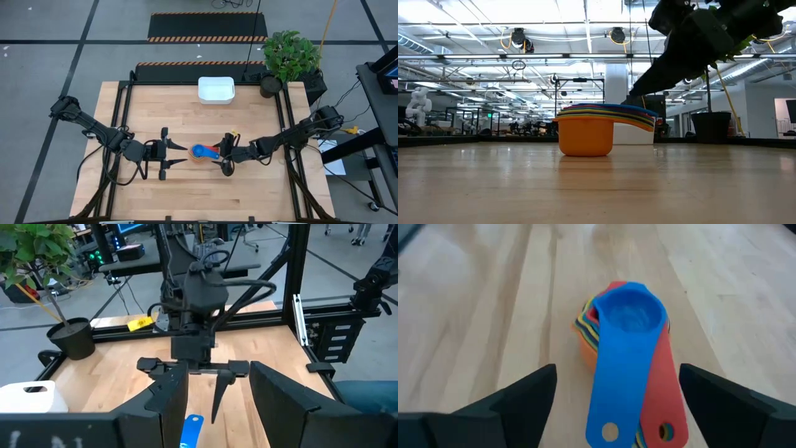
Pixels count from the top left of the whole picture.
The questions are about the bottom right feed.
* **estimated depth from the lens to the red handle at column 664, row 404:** 5 inches.
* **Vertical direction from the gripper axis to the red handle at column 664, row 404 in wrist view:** Down.
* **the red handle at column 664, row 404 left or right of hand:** Right.
